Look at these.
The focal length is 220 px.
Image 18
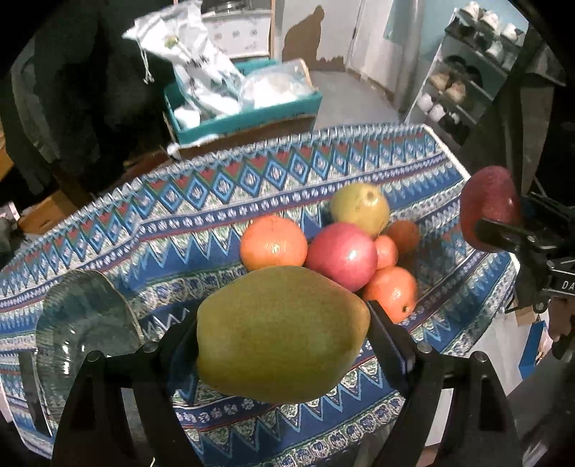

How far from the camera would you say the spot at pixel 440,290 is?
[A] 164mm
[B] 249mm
[B]
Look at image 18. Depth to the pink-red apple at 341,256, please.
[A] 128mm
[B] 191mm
[B]
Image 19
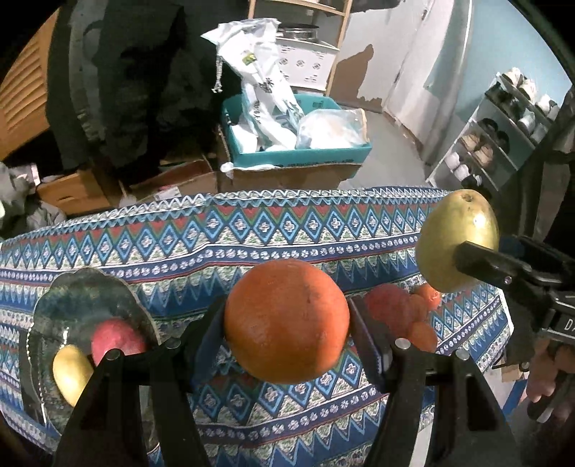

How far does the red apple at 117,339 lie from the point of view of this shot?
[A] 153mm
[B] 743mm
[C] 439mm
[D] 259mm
[A]
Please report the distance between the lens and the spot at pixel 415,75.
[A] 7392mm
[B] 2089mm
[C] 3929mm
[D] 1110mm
[D]
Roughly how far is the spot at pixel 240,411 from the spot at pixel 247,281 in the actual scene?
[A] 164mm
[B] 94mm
[A]
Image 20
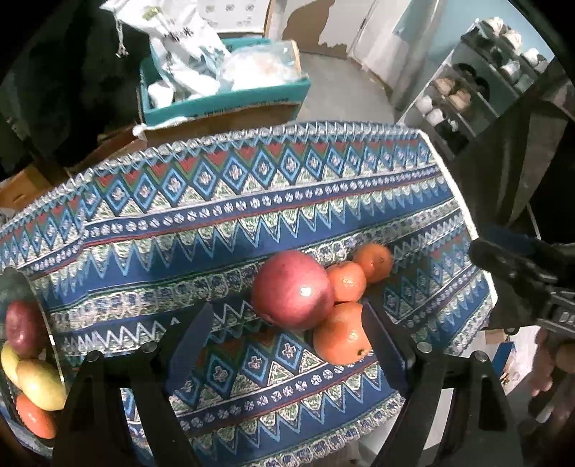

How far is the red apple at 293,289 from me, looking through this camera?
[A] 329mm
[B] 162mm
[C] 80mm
[B]
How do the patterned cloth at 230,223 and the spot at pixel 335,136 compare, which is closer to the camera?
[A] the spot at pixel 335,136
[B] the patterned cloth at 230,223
[B]
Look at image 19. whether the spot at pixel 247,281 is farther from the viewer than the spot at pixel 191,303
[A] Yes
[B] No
[B]
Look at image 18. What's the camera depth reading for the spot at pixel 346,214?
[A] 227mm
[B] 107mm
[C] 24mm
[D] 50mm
[A]
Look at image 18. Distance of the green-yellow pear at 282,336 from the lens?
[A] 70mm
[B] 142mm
[A]
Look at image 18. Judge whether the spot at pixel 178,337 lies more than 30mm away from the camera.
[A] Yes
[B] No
[A]
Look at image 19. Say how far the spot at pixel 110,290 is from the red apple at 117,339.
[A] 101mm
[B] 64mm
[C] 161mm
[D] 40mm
[B]
